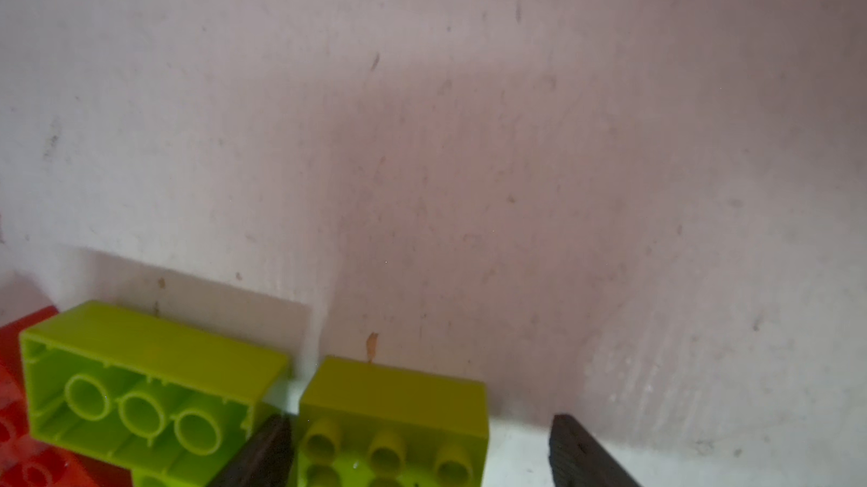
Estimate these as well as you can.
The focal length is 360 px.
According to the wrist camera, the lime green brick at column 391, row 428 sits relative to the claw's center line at 0.007 m up.
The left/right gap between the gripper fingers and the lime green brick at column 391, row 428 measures 0.006 m to the left.
